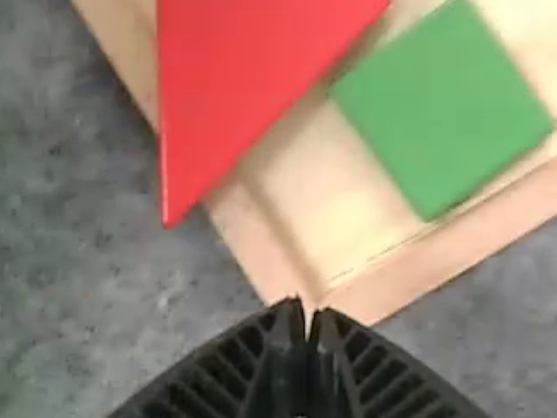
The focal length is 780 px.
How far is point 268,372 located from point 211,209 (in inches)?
2.17

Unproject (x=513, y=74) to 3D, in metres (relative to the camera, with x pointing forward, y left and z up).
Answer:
(0.156, -0.048, 0.028)

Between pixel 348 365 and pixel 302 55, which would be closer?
pixel 348 365

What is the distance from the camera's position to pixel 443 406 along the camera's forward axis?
9.9 cm

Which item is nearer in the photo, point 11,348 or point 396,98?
point 396,98

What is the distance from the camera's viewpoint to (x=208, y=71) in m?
0.161

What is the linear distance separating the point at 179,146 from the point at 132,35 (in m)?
0.027

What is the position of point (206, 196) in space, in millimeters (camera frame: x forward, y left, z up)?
(163, 15, 3)

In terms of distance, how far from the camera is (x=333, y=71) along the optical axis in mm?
168

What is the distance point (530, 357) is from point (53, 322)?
0.108 meters

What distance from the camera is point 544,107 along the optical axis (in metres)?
0.157

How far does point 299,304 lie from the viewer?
5.10 inches

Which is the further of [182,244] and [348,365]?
[182,244]

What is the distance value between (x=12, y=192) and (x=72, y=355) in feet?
0.127

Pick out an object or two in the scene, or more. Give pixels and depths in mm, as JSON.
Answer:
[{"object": "green square", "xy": [441, 103], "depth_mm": 157}]

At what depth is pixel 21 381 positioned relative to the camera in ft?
0.596

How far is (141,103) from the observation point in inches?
6.62

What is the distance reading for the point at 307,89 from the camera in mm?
163
